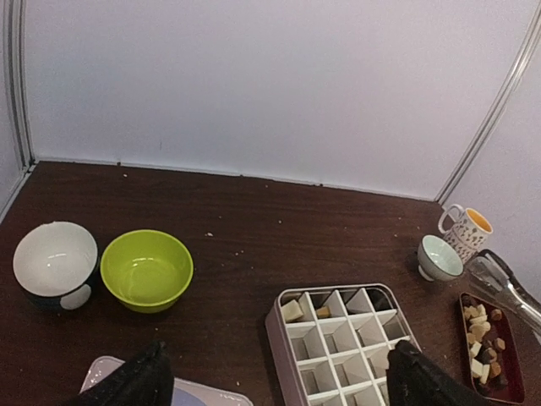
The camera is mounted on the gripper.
To line the gripper up with the tray at x=331, y=363 in its own frame, it must move 18.1 centimetres down.
The TCP must translate sideways to align with the tray at x=331, y=363, by 5.7 centimetres to the right.
The black-and-white bowl at x=55, y=258 lies to the gripper's left.
The forward offset of the black-and-white bowl at x=55, y=258 from the gripper's fingertips along the tool axis is 17.2 centimetres.
The lateral move that lines the hand up with the green bowl at x=147, y=266 is 17.7 centimetres to the left.
The camera sees the green bowl at x=147, y=266 at a depth of 34.7 centimetres.
Counting only the direction the gripper points, the tray at x=331, y=363 is ahead of the jaw tips by 12.4 centimetres.
